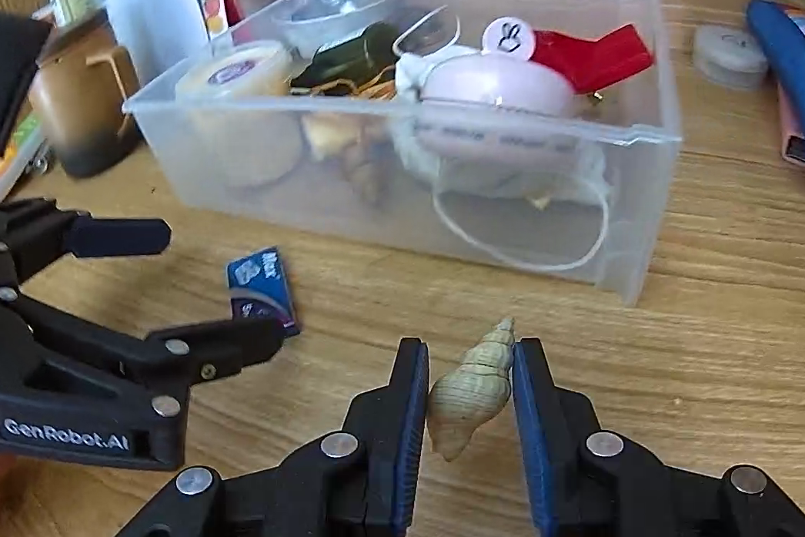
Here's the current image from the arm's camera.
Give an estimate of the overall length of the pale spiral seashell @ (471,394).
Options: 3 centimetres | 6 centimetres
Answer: 3 centimetres
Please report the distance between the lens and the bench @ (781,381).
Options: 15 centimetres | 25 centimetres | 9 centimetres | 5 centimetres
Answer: 15 centimetres
